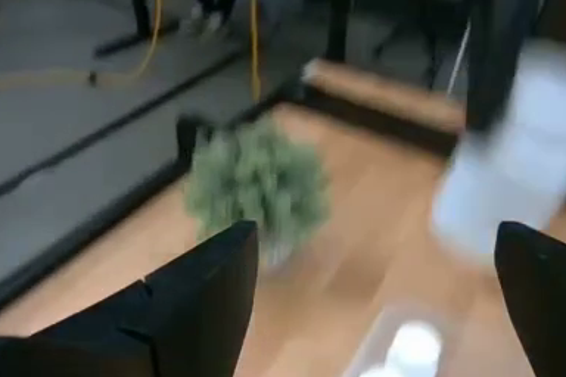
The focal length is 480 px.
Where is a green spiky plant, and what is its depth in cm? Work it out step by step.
Pixel: (257, 174)
Edge pixels: (195, 156), (323, 219)
Span in pixels = √((323 - 195)² + (219 - 156)²) = 143 px
Real span ≈ 14.2 cm
Depth = focal length × real span / span in pixels = 480 × 14.2 / 143 = 47.7 cm
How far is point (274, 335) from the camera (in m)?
0.45
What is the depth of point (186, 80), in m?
2.85
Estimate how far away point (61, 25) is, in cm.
339.7
